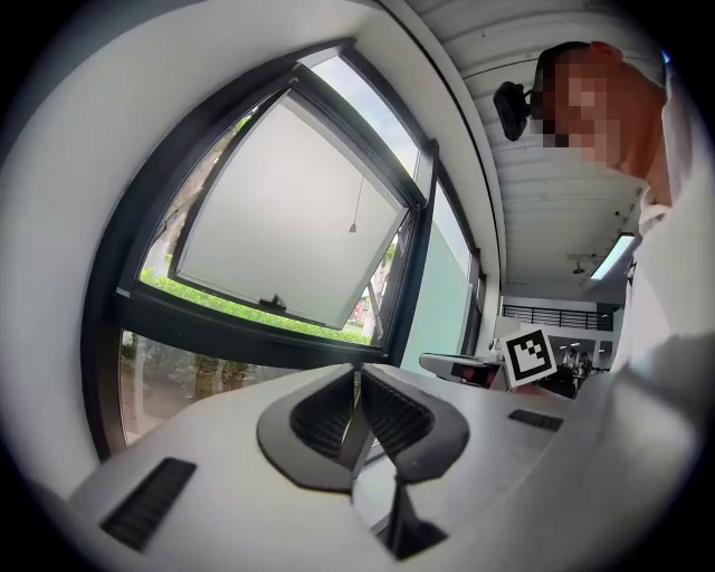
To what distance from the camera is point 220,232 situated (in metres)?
0.491

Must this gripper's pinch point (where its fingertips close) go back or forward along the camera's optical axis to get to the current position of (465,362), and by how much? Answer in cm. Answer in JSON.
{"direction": "forward", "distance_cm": 8.9}

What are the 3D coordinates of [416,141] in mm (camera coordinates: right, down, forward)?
(466, -1092, 1019)

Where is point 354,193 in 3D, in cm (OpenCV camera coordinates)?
(-0.2, -41.7, 72.5)

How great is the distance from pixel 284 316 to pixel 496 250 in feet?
9.155

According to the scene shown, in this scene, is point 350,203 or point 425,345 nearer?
point 350,203

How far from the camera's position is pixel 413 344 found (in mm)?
1052

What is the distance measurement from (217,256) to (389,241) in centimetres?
79.4

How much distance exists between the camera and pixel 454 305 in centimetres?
160.9

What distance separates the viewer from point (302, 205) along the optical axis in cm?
62.1

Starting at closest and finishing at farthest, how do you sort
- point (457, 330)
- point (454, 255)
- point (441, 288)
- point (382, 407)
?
point (382, 407) < point (441, 288) < point (454, 255) < point (457, 330)

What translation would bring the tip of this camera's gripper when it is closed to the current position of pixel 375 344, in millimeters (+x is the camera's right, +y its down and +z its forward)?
(86, 224, 625)

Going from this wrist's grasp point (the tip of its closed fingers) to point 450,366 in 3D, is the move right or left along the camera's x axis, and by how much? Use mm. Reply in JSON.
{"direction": "right", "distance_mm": 131}

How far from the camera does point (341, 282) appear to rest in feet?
2.785

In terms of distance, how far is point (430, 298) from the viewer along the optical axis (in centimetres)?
118.6

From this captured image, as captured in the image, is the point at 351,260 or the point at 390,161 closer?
the point at 390,161

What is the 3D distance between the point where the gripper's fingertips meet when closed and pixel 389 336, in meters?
0.621

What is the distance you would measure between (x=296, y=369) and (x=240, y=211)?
0.558 m

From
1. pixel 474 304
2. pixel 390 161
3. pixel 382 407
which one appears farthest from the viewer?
pixel 474 304

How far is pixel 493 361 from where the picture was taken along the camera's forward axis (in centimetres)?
17.5

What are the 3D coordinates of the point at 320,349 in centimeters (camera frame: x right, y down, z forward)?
(-10.1, 18.9, 46.2)

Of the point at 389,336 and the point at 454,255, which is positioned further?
the point at 454,255

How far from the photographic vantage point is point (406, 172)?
69.4cm

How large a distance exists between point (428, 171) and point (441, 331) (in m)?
1.297

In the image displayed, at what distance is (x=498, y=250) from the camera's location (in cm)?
211.3

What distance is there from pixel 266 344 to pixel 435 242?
1.243 meters

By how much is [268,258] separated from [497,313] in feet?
11.419
